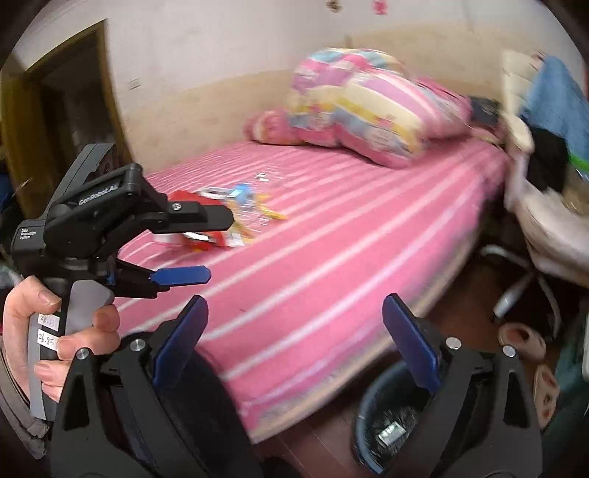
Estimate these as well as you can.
farther from camera (the bin at <363, 416> vs the colourful wrappers at <250, 202>) - the colourful wrappers
pixel <168, 255> distance from viewpoint - 44.3 cm
the folded pink quilt at <368, 110> or pixel <354, 356> in front - pixel <354, 356>
